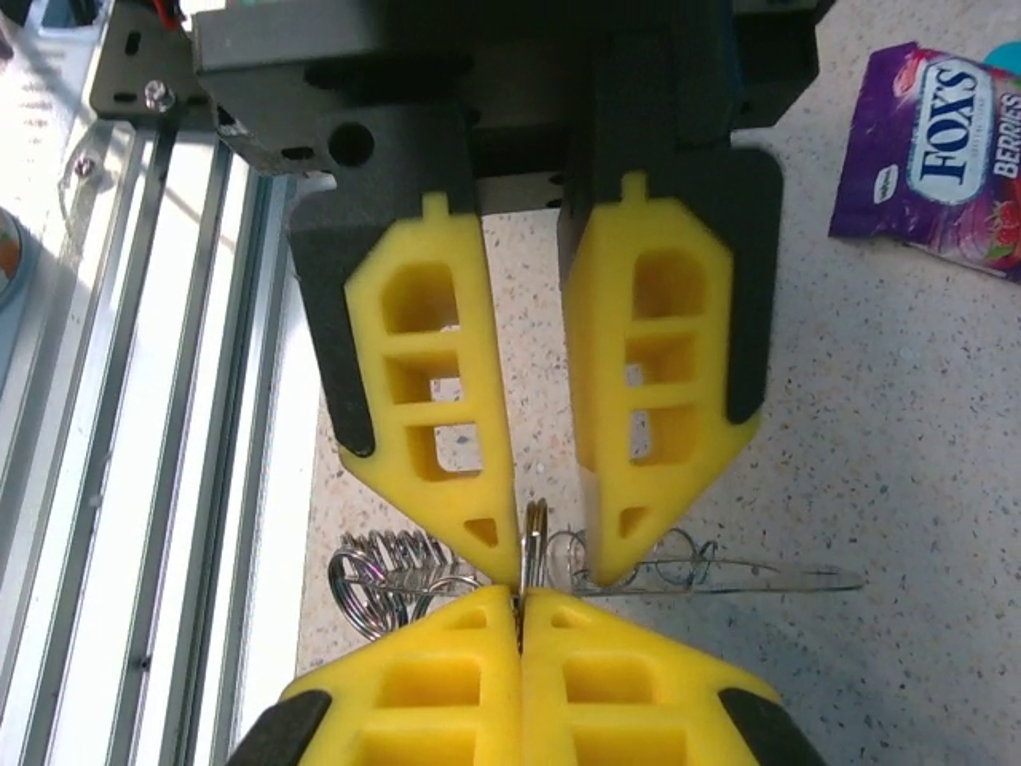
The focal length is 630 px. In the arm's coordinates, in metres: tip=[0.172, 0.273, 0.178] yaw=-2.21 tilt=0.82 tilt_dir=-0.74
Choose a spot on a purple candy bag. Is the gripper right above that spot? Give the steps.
Purple candy bag: pixel (930, 174)
Spot straight below the gripper: (477, 622)
Error right in the picture ≈ 0.225 m
Error up in the picture ≈ 0.209 m
Picture right, in the arm's axes = (cos(yaw), sin(yaw)) = (cos(-2.21), sin(-2.21)) = (-0.597, -0.803)
Picture up, in the arm's axes = (-sin(yaw), cos(yaw)) = (0.803, -0.597)
Move = error right · picture right + error up · picture up = 0.225 · (-0.597, -0.803) + 0.209 · (0.803, -0.597) = (0.034, -0.305) m
New position = tip + move = (0.172, 0.273) + (0.034, -0.305) = (0.206, -0.032) m
Distance to move = √(0.034² + (-0.305)²) = 0.307 m
Lined up (within 0.02 m)? 0.307 ≥ 0.02, so no
